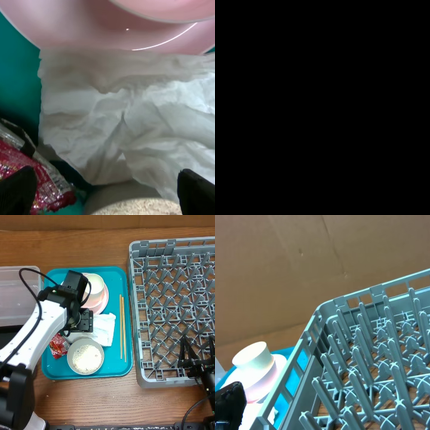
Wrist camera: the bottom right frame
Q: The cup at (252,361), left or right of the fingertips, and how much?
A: 0.170 meters to the left
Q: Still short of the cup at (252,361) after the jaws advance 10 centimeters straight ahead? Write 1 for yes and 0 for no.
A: 1
